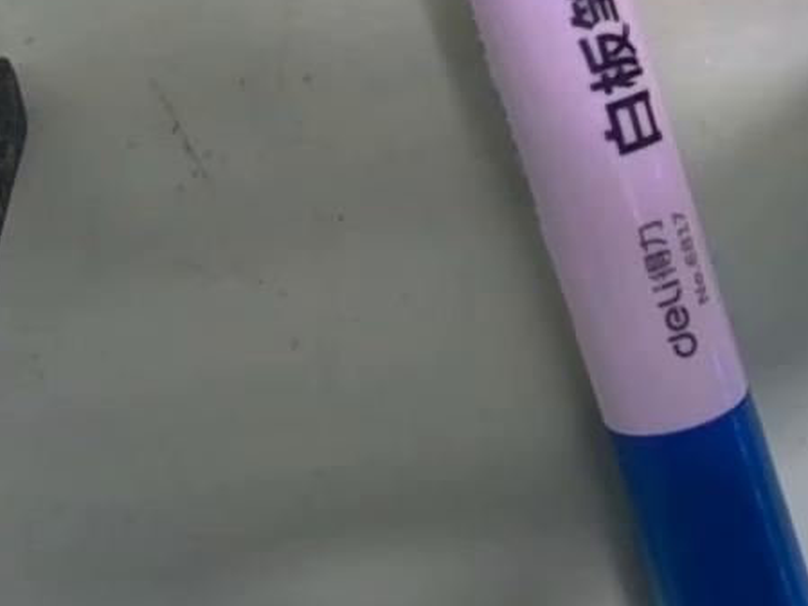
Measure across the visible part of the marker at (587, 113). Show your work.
Real size ≈ 1.5 cm
Opposite edges: (515, 137), (664, 90)
Apparent size = sqrt((664 - 515)^2 + (137 - 90)^2) = 156 px
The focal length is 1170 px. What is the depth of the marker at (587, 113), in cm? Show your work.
Depth = focal length * real size / apparent size = 1170 * 1.5 / 156 = 11.2 cm
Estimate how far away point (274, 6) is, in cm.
12.7
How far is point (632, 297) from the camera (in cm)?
11.5
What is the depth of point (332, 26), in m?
0.127
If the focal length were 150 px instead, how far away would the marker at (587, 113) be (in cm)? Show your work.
Depth = focal length * real size / apparent size = 150 * 1.5 / 156 = 1.4 cm
